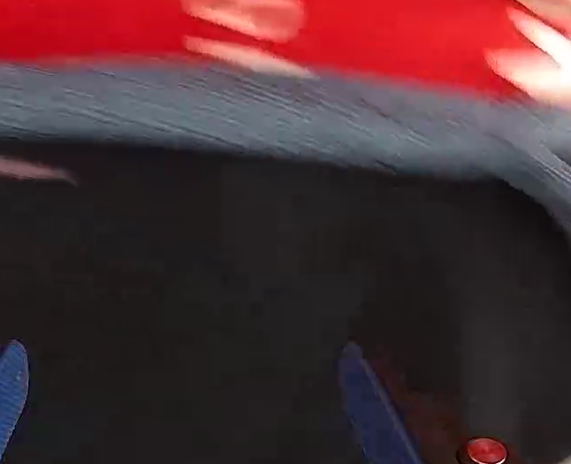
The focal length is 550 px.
Prompt: The dark navy pants at pixel (109,330) and pixel (328,221): which of them is farther from the lens?
Response: Pixel (328,221).

Prompt: How far from the camera would you say the grey ribbed waistband at pixel (91,95) is?
Response: 15.3 centimeters.

Prompt: how far away is pixel (252,320) from the camera in this shot
Response: 17.3 centimeters.

Prompt: nearer the camera? pixel (337,209) or pixel (253,392)
Response: Pixel (253,392).

Prompt: What depth would a depth sensor at the camera report for pixel (425,267)?
Response: 20.4 centimeters.

